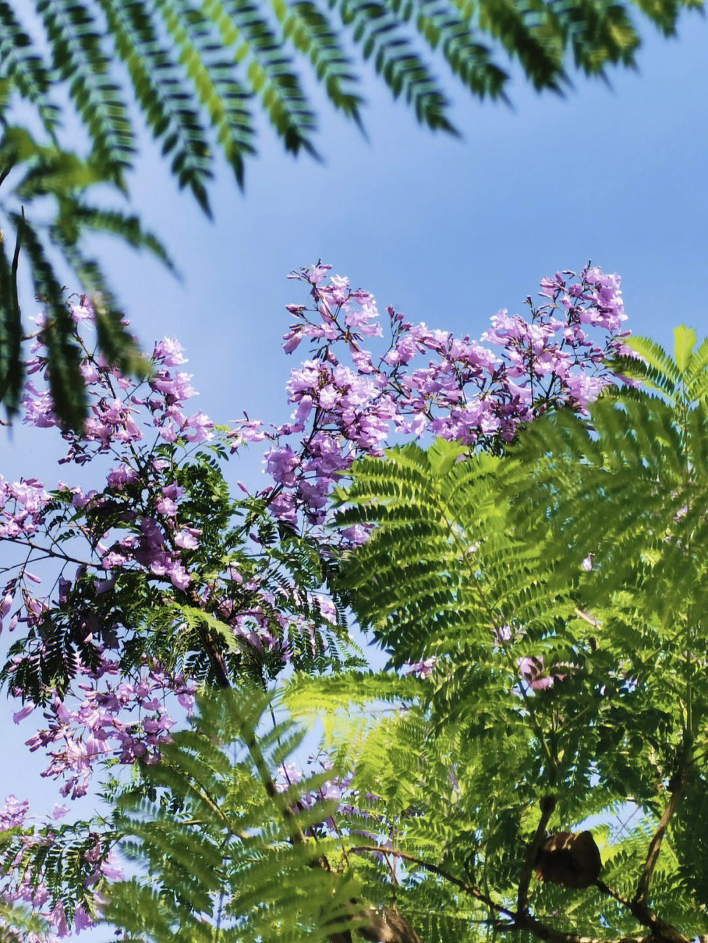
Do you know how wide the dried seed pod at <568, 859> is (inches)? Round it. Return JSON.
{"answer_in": 2}

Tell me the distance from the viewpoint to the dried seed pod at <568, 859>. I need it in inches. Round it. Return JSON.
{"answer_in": 44}

